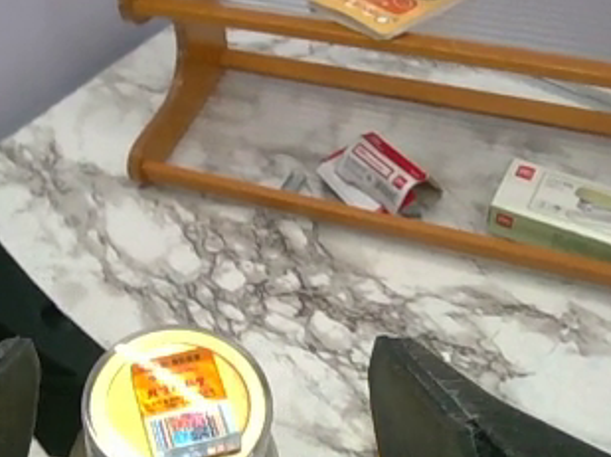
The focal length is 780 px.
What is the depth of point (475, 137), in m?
0.68
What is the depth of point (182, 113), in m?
0.71
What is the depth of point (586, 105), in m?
0.69
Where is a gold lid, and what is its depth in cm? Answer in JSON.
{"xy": [113, 416], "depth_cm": 15.8}
